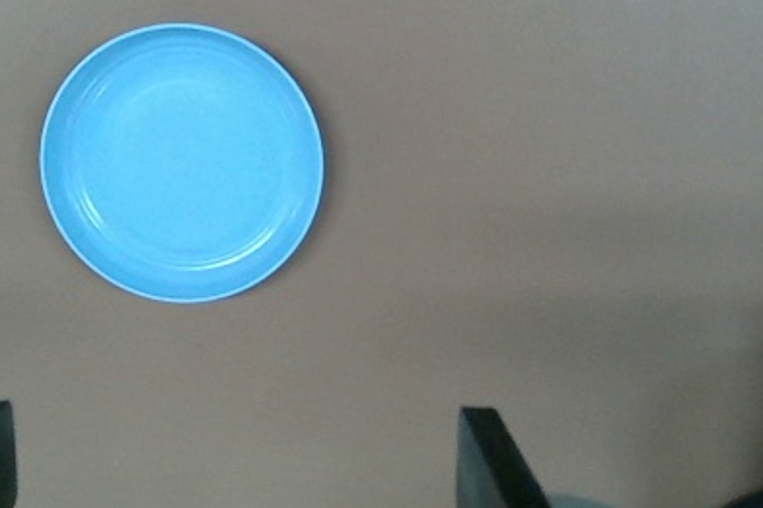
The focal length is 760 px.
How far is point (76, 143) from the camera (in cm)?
54.4
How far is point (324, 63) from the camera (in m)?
0.542
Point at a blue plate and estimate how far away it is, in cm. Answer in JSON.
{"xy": [181, 143], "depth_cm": 54.8}
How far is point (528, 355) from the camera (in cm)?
57.4
